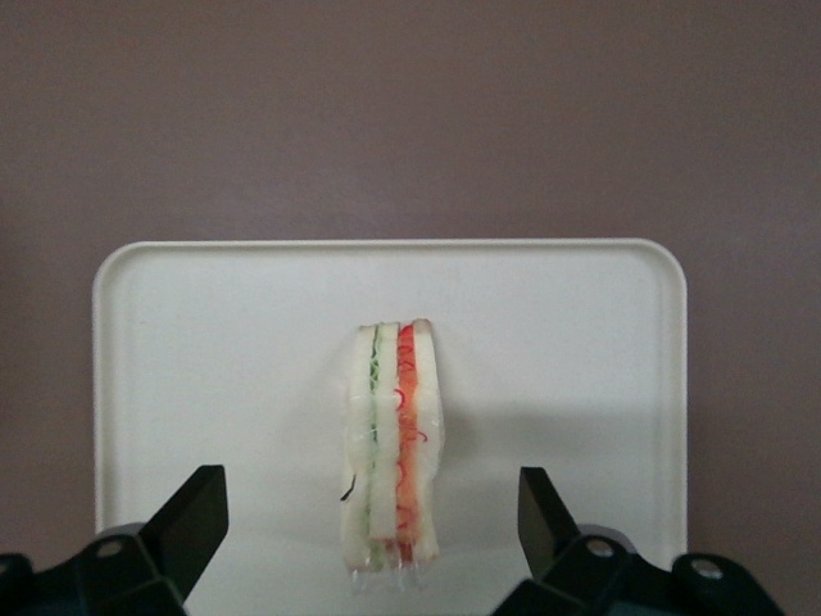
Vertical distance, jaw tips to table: 0.163m
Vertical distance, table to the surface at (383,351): 0.062m
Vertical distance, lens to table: 0.327m
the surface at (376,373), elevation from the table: 0.075m
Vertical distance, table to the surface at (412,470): 0.090m
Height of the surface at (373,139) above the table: 0.000m
